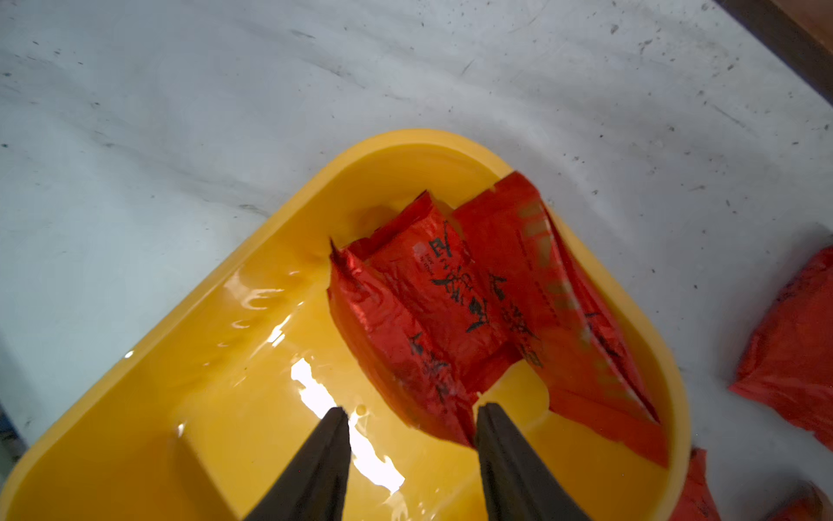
<question>I'm aiming for the glossy yellow plastic tray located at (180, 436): left or right from here?</question>
<answer>left</answer>
<question>Along the approach vector, what's the offset from the TCP to the glossy yellow plastic tray in meters?</question>
<answer>approximately 0.043 m</answer>
